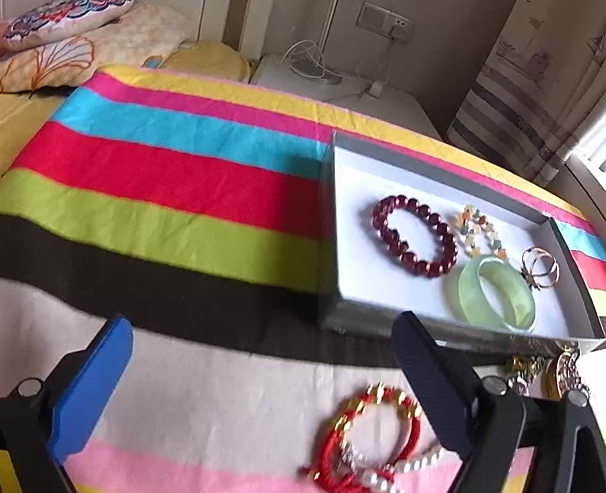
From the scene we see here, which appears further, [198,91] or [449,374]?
[198,91]

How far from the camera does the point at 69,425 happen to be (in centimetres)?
5.8

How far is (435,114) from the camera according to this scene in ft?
3.486

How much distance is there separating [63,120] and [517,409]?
343 mm

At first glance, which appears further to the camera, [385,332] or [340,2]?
[340,2]

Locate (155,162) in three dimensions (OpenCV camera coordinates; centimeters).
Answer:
(-11.3, -6.4, 23.5)

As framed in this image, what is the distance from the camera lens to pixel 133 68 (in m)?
0.326

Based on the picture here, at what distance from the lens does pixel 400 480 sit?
5.44 inches

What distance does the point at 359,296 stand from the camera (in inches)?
8.10

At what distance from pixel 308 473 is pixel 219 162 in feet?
0.738

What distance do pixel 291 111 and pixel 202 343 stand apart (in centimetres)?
27.6

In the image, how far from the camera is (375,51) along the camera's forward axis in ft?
3.006

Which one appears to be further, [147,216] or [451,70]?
[451,70]

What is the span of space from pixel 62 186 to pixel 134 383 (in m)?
0.151

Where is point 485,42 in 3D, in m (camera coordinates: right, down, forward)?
(0.638, -0.654, 0.849)

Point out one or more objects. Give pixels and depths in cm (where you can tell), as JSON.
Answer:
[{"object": "red-and-gold cord bracelet", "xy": [365, 439]}, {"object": "green jade bangle", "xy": [495, 294]}, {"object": "shallow grey tray", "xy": [346, 172], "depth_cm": 29.0}, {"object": "pale multicolour bead bracelet", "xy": [479, 229]}, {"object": "striped cloth", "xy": [166, 172], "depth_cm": 23.2}, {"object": "dark red bead bracelet", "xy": [414, 235]}]

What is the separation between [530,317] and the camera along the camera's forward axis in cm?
21.6

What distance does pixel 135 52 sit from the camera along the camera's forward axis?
23.19 inches
